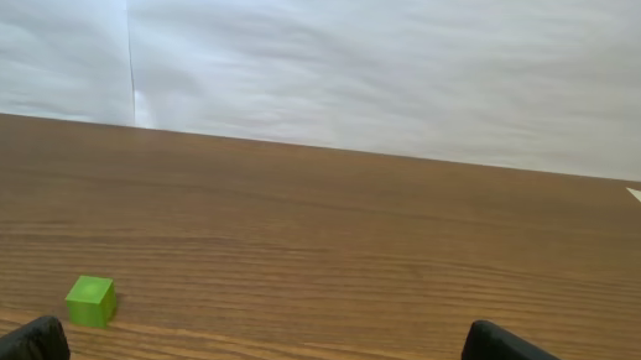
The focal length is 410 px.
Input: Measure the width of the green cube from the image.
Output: 3.5 cm
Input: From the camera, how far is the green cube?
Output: 29.2 cm
